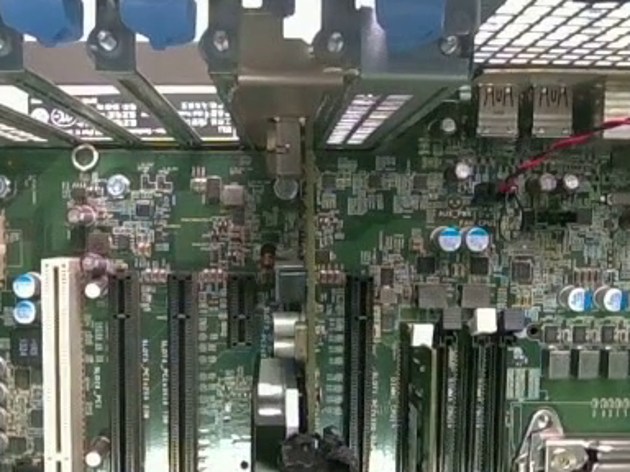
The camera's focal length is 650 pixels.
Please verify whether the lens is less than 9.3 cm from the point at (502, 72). nope
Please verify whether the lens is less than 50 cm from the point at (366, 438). yep
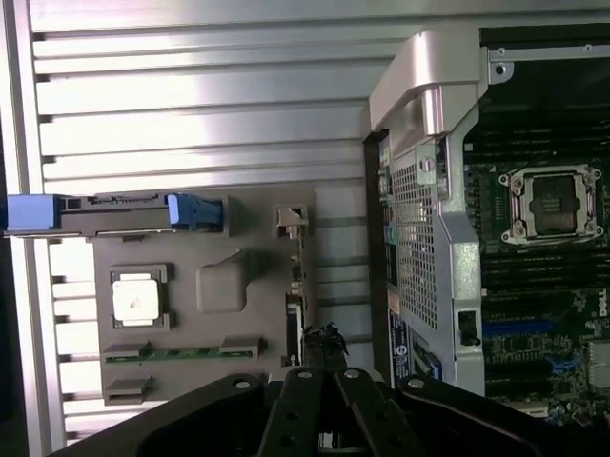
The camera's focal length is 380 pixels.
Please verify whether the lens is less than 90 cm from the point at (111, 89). yep
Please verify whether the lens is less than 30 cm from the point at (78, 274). nope
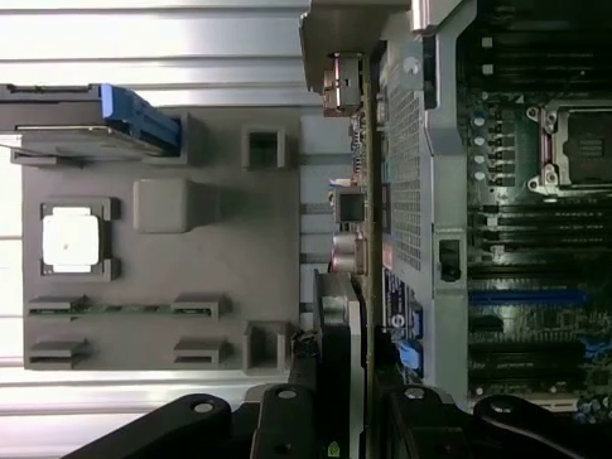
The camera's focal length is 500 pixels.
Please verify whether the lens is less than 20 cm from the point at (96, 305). nope
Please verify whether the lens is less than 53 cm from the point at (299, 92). yep
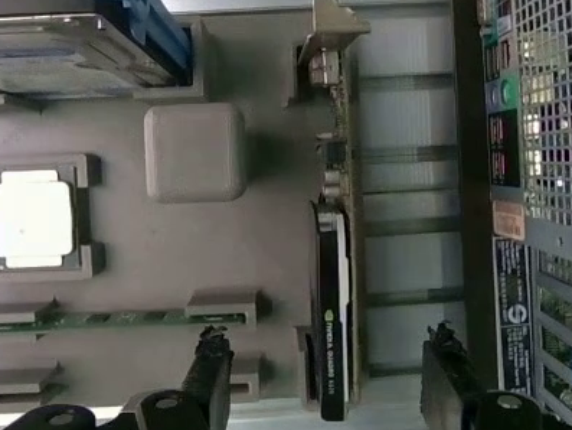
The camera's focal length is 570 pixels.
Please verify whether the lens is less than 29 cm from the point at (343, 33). yep
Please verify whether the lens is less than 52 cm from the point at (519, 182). yep
